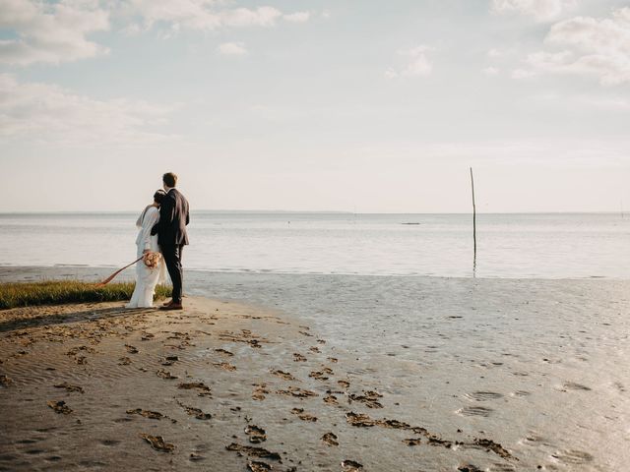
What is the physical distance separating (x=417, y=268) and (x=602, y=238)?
3767 cm

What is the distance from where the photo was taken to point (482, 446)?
446 centimetres

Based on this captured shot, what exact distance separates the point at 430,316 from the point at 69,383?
7.51m

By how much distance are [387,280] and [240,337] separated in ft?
32.9

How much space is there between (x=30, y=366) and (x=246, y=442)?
3641 mm

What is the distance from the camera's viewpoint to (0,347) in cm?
731

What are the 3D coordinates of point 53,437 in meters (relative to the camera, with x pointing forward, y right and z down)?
(4.44, -2.23, 1.72)

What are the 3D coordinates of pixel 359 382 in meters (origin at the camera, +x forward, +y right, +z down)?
(6.36, 0.55, 1.79)

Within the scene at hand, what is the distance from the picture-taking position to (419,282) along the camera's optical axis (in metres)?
17.3

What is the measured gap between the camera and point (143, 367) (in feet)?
21.8

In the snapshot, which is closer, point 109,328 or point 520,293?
point 109,328

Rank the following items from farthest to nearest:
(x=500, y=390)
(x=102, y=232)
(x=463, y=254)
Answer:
(x=102, y=232) > (x=463, y=254) > (x=500, y=390)

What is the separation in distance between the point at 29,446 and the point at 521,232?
237 ft

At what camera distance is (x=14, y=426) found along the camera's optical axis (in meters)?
4.65

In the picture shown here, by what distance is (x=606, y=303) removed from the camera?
13047 millimetres

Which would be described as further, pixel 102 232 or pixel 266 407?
pixel 102 232

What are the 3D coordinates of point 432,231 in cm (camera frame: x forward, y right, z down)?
(7425, 1682, -63)

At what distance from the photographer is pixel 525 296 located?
14258 mm

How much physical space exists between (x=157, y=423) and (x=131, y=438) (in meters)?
0.36

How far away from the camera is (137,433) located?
458cm

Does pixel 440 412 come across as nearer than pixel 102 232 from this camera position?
Yes

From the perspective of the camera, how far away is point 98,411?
200 inches

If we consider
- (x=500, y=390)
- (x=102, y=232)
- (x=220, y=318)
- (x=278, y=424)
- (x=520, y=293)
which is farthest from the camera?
(x=102, y=232)
